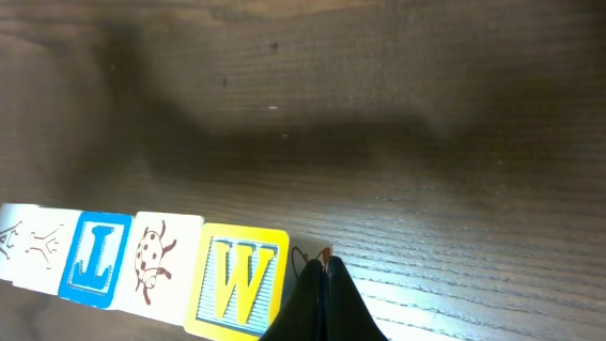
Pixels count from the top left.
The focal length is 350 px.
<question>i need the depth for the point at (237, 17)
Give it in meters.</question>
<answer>approx. 0.207 m</answer>
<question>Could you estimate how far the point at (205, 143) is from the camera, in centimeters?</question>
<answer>approx. 21.4 cm</answer>
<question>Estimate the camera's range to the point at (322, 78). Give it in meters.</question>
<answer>approx. 0.183 m</answer>
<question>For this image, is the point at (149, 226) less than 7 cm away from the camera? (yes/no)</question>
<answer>no</answer>
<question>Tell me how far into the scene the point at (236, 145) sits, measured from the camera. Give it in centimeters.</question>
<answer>approx. 20.5 cm</answer>
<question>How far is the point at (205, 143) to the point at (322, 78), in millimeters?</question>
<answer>approx. 83 mm</answer>
